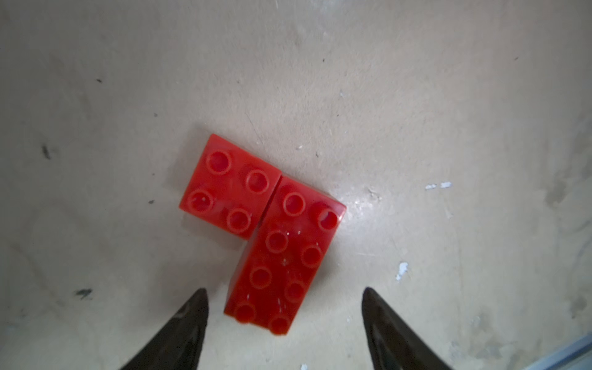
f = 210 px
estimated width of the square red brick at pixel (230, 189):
1.2 inches
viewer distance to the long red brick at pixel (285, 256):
3.5 inches
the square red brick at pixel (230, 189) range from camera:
3.3 inches
